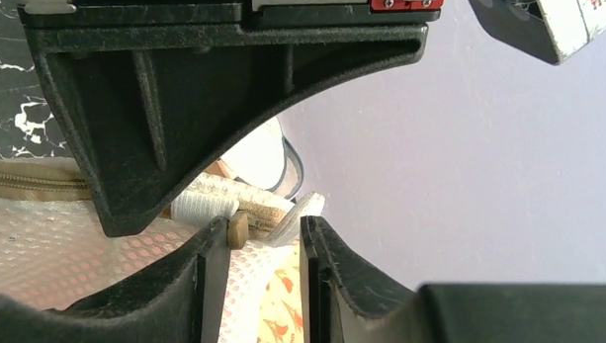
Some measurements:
(1) Say which is more distant from the camera: the point at column 197, row 51 or the point at column 591, row 221.
Solution: the point at column 591, row 221
(2) camera distance: the point at column 30, row 254 less than the point at column 348, row 150? True or false?
Solution: true
(3) From this vantage point, how far off is the point at column 419, row 181? Round it.
Solution: 0.62 m
(4) How far back from the lens is the point at column 291, row 289? Round it.
Solution: 0.53 m
(5) does the point at column 425, row 199 exceed 1.5 m in distance from the camera
True or false?
Solution: false
